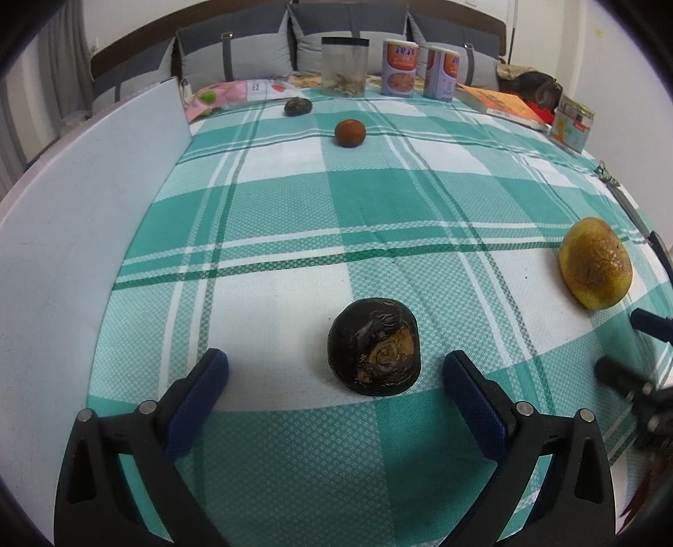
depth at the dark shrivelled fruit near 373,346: 9.2 cm
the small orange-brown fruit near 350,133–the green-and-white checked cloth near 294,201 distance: 10.7 cm
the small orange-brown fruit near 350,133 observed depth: 22.7 cm
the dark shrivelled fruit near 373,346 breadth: 3.6 cm
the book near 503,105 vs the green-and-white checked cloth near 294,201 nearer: the green-and-white checked cloth
